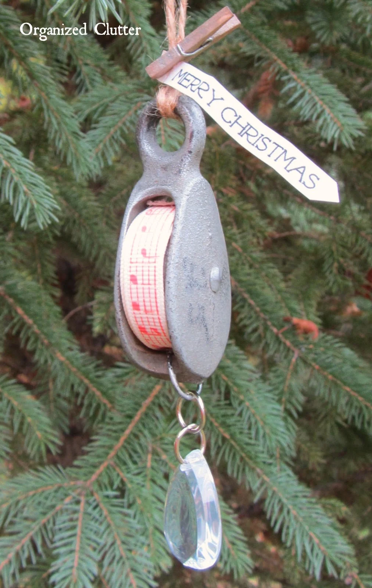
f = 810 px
<question>In this picture, how far from the camera is the paper tag at column 252, row 132 in cm?</question>
<answer>28.0</answer>
<question>Longest visible extent of the wooden clothespin at column 195, row 42 in cm?</question>
<answer>3.5</answer>
<question>How long is the paper tag at column 252, row 132 at its longest point in cm?</question>
<answer>7.2</answer>
<question>Looking at the picture, what's the actual width of the wooden clothespin at column 195, row 42 in cm?</question>
<answer>0.7</answer>
